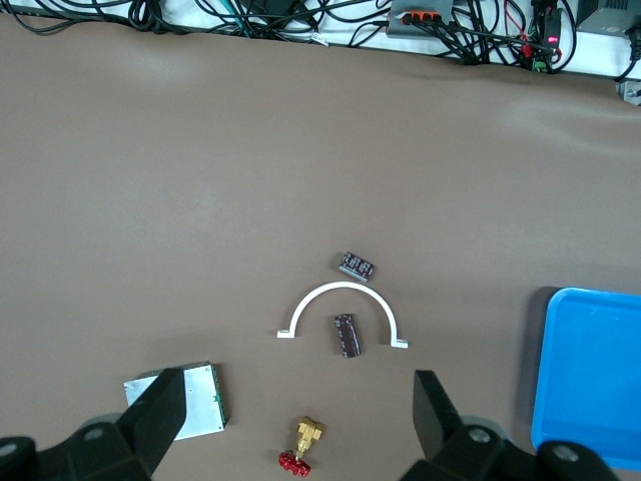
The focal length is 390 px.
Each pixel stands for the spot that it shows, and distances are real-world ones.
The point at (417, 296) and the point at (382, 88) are 13.2 inches apart.
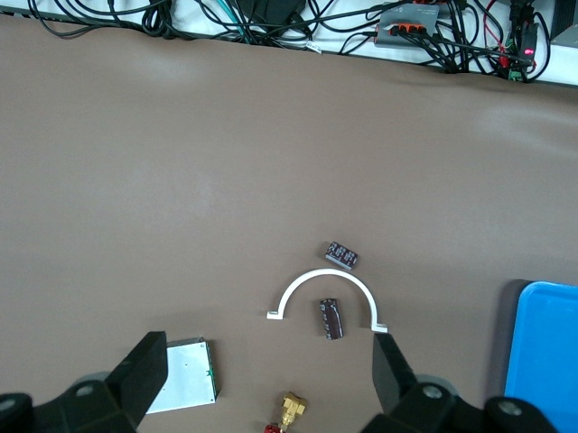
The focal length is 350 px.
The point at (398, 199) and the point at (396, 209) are 0.7 inches apart.
